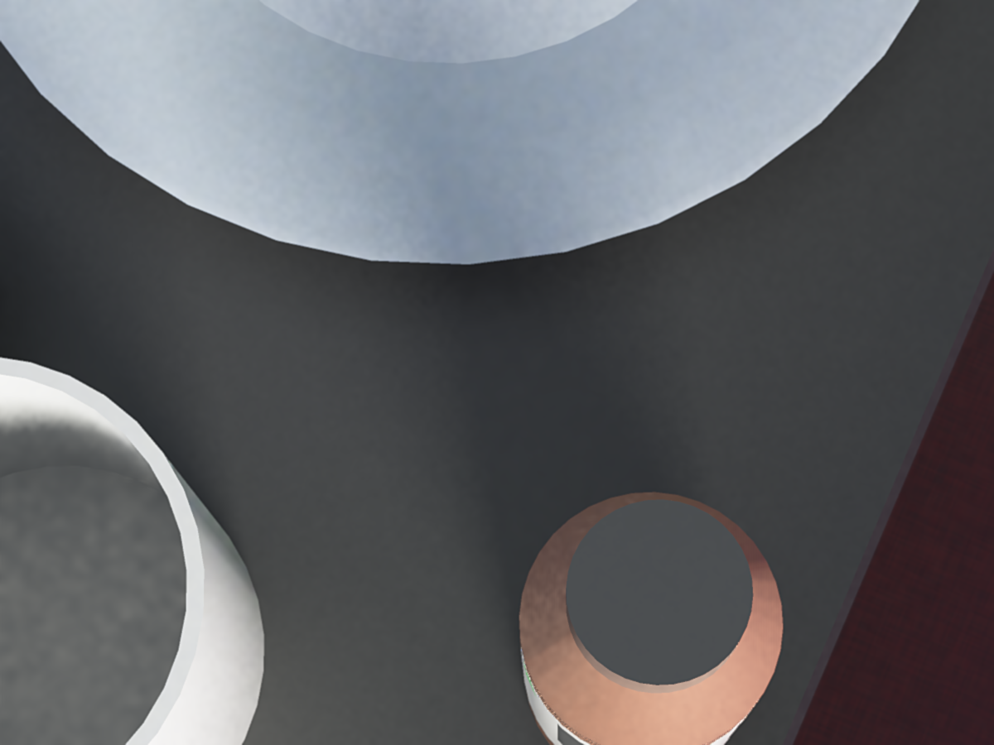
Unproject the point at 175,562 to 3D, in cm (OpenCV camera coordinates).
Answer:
(-6.7, 4.0, 53.4)

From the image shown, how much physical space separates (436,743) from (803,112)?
0.501ft

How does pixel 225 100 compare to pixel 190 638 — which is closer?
pixel 190 638

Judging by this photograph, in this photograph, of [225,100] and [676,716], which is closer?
[676,716]

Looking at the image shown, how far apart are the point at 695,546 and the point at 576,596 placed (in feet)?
0.07

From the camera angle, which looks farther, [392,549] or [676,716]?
[392,549]

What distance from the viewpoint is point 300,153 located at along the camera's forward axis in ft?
1.78

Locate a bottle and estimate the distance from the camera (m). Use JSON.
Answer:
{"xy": [648, 625], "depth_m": 0.408}

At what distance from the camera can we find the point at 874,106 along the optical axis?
21.93 inches

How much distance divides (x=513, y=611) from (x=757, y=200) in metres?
0.10

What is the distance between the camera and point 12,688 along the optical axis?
0.53 metres

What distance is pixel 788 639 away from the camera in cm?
53.2

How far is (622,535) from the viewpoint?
1.349ft

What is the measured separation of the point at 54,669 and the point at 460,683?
84 mm

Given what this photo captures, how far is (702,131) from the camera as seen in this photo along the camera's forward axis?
1.772 ft

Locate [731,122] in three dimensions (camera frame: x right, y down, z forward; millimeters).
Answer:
(50, -53, 540)

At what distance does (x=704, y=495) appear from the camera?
1.768ft

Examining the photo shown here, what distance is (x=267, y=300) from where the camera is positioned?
55.0 centimetres
